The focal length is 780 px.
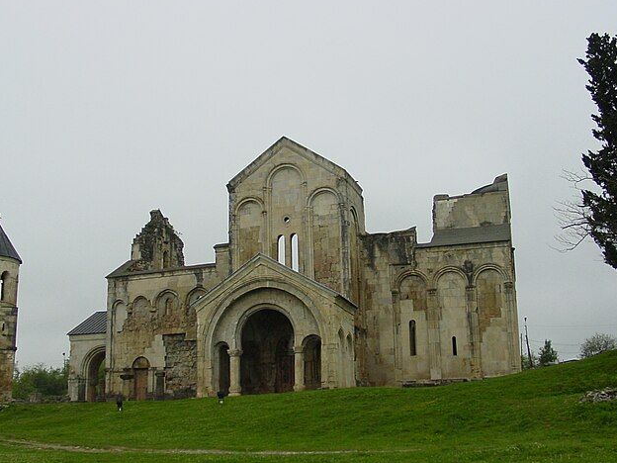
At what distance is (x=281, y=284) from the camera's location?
131ft

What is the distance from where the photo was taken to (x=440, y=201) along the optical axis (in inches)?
1964

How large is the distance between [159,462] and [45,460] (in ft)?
11.0

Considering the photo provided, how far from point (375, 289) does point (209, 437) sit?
21.3 m

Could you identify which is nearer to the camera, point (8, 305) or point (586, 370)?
point (586, 370)

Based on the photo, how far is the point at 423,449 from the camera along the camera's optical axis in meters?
20.3

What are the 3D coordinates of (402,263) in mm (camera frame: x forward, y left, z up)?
(45901, -5528, -1887)

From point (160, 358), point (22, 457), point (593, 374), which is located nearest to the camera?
point (22, 457)

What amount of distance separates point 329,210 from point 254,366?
10.1m

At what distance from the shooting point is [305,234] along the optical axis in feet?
151

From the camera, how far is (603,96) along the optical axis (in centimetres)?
3113

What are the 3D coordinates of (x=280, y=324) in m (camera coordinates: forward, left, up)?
(44.54, 1.61, -5.35)

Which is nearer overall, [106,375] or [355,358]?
[355,358]

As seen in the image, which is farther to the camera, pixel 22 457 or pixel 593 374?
pixel 593 374

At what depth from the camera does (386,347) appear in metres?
45.3

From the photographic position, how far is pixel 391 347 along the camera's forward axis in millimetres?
45170

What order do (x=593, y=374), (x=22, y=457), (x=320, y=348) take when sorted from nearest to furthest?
(x=22, y=457) → (x=593, y=374) → (x=320, y=348)

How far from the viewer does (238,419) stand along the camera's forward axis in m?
29.9

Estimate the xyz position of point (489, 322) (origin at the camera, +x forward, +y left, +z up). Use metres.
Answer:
(43.51, -10.04, -5.02)

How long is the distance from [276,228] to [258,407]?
1631 centimetres

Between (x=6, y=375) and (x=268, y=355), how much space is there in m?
18.5

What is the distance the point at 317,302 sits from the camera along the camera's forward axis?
39.5 m

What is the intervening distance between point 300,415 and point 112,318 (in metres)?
25.6
